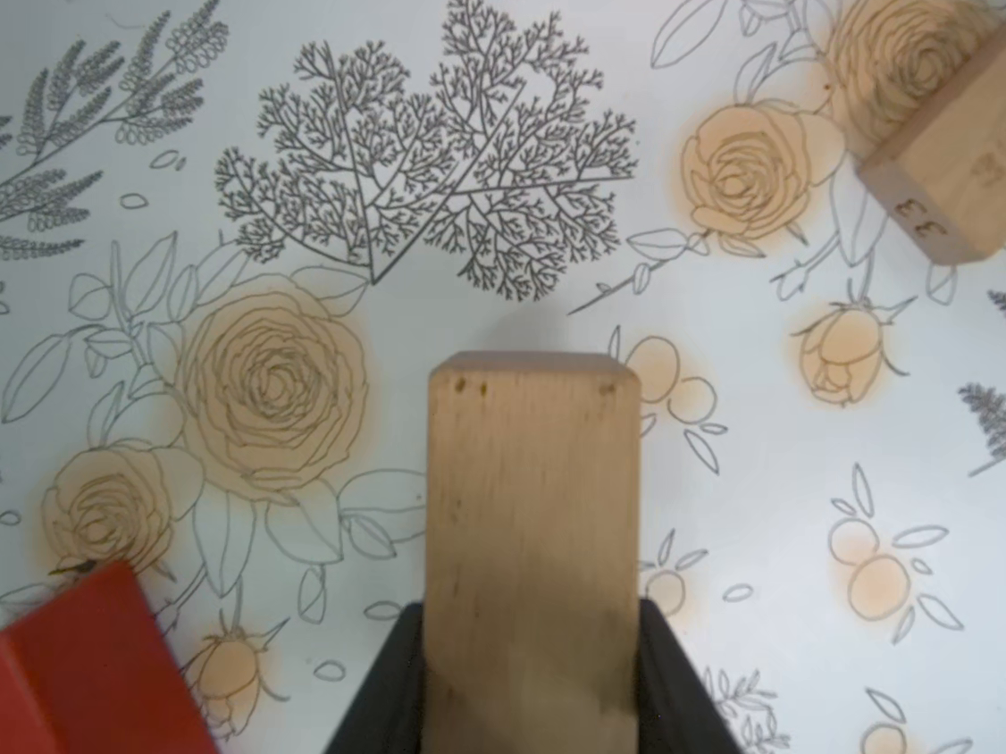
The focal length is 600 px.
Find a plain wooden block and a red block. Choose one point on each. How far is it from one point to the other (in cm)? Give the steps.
Plain wooden block: pixel (532, 420), depth ≈ 8.1 cm
Red block: pixel (55, 733), depth ≈ 9.5 cm
Gap across the image ≈ 9.0 cm
Depth gap = 9.5 − 8.1 = 1.4 cm
Total distance = √(gap across the image² + depth gap²) = √(9.0² + 1.4²) = 9.1 cm
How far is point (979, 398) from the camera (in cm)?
12.3
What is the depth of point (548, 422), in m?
0.081
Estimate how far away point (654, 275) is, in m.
0.124
